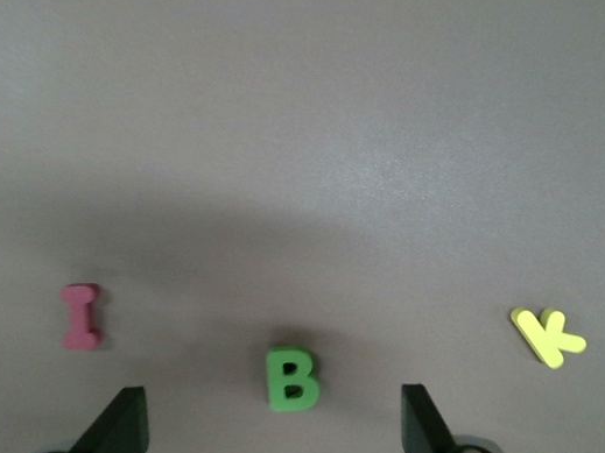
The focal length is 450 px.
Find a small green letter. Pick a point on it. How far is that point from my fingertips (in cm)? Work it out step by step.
Where the fingertips would meet: pixel (274, 394), depth ≈ 16.4 cm
Small green letter: pixel (293, 384), depth ≈ 22.3 cm
Ahead = object depth − fingertip depth = 22.3 − 16.4 = 5.9 cm
Right of the fingertips ≈ 0.5 cm
Down from the fingertips ≈ 1.7 cm
Distance = √(ahead² + right² + down²) = √(5.9² + 0.5² + 1.7²) = 6.2 cm
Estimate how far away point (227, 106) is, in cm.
22.2
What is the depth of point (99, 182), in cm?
22.4
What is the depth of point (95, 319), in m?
0.23
